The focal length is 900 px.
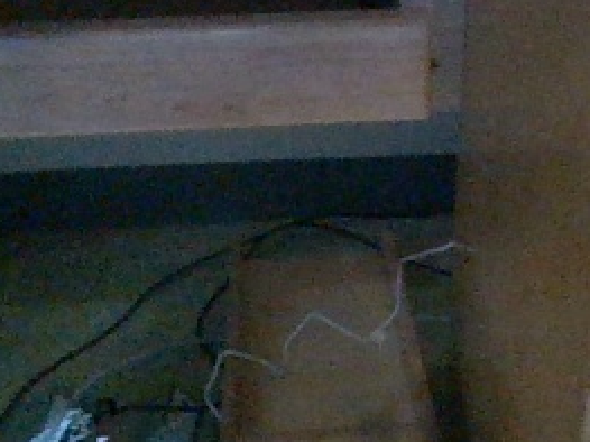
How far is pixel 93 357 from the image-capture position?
134.9cm

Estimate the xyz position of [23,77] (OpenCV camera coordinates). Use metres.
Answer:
(-0.116, -0.062, 0.398)

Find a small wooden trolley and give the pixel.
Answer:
[324,375]

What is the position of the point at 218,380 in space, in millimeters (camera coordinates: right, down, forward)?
(-104, 222, 1250)

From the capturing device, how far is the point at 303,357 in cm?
119.1

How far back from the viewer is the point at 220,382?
1.25 m

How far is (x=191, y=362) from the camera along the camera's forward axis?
132.6 centimetres

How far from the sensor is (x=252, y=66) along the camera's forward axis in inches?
15.60

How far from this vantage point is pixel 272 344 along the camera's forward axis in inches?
48.02

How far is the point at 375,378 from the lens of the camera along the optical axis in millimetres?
1147

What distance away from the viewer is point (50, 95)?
0.40 meters
